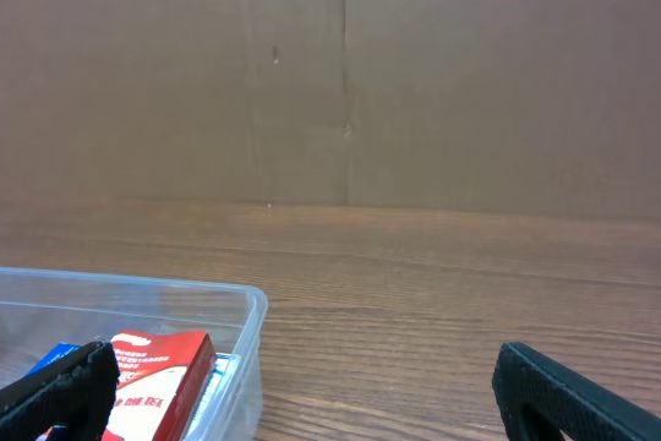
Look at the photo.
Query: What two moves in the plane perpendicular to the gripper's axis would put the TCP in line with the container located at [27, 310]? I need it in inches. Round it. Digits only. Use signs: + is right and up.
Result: (-9, -6)
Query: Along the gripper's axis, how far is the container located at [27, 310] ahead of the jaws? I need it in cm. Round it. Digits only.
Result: 20
